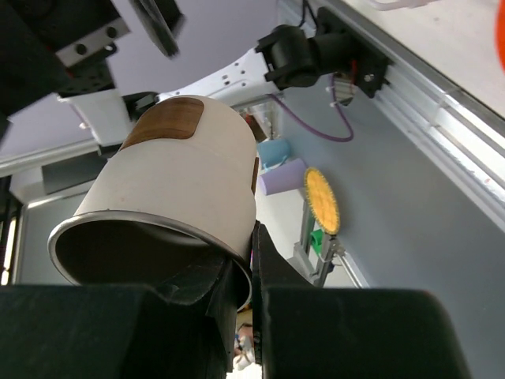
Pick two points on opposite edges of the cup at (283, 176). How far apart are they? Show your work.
Physical size ≈ 7.2 cm
Edge pixels: (279, 166), (288, 190)
Size in the image = √((288 − 279)² + (190 − 166)²) = 26 px
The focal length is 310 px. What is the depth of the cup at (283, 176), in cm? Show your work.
Depth = focal length × physical size ÷ size in the image = 310 × 7.2 ÷ 26 = 85.8 cm
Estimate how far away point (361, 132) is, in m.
0.559
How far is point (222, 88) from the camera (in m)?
0.481
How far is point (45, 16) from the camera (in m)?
0.171
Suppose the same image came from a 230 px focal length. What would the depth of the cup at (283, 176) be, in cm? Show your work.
Depth = focal length × physical size ÷ size in the image = 230 × 7.2 ÷ 26 = 63.7 cm
